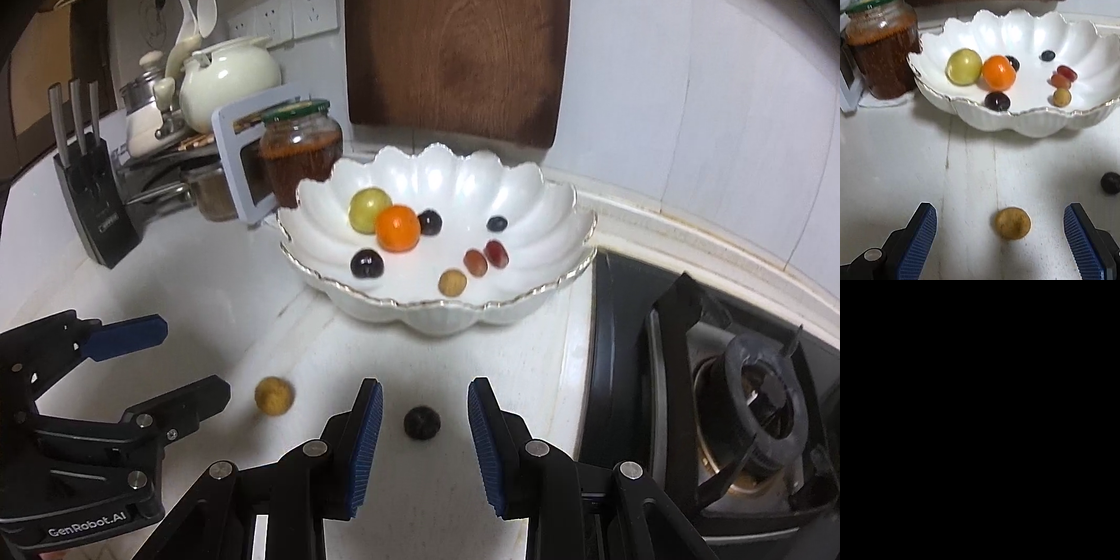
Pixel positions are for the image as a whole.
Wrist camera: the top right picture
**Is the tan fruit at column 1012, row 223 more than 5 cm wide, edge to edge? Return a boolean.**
false

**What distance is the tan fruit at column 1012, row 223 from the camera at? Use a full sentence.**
The photo places the tan fruit at column 1012, row 223 at a depth of 17.6 cm.

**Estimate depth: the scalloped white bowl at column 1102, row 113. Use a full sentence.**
The scalloped white bowl at column 1102, row 113 lies at roughly 20.4 cm from the camera.

